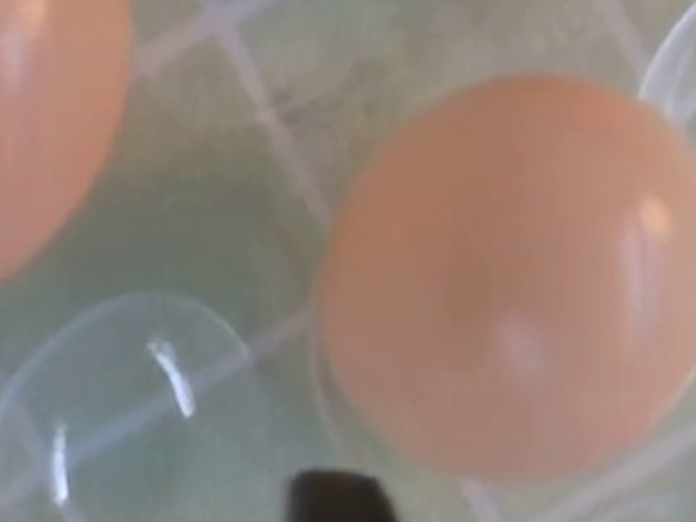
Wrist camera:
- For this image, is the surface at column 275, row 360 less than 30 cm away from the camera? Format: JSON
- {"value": true}
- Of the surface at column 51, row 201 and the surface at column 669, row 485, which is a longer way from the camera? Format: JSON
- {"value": "surface at column 669, row 485"}
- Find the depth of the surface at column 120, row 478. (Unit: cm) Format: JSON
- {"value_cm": 19.1}
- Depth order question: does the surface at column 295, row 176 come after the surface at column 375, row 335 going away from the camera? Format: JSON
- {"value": true}
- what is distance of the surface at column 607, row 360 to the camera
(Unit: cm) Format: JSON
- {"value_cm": 16.1}
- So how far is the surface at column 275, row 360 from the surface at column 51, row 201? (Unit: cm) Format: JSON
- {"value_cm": 4.7}
